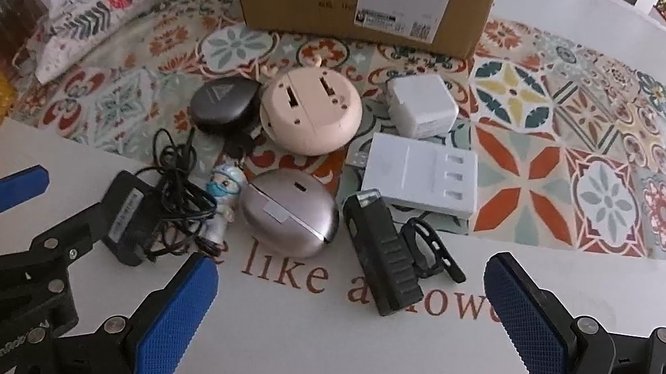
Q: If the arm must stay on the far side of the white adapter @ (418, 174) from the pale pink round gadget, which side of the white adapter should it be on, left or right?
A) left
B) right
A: B
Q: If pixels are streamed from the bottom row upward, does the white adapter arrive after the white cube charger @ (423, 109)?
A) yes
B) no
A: B
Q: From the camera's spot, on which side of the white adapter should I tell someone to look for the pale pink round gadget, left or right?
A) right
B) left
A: B
